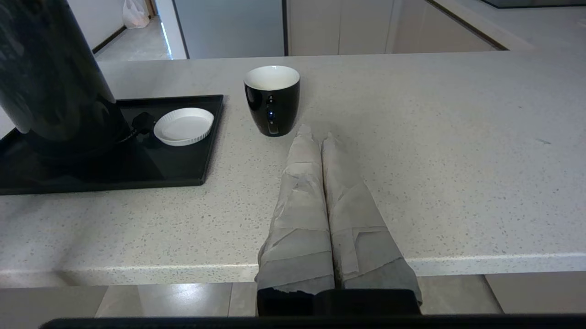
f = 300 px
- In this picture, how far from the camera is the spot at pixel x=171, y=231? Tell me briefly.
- It's about 35.8 cm away.
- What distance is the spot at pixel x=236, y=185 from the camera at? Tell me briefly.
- The spot at pixel x=236, y=185 sits about 41.7 cm away.
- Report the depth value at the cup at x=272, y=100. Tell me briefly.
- The camera is 43.8 cm from the cup at x=272, y=100.
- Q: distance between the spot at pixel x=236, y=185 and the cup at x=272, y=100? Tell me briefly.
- 13.5 cm
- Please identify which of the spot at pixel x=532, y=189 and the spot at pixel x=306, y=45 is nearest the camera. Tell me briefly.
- The spot at pixel x=532, y=189 is closer to the camera.
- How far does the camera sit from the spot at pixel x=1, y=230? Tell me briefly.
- The camera is 36.4 cm from the spot at pixel x=1, y=230.
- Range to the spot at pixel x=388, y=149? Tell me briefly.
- I'd estimate 47.1 cm.
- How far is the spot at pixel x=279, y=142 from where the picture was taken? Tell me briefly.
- The spot at pixel x=279, y=142 sits about 48.9 cm away.
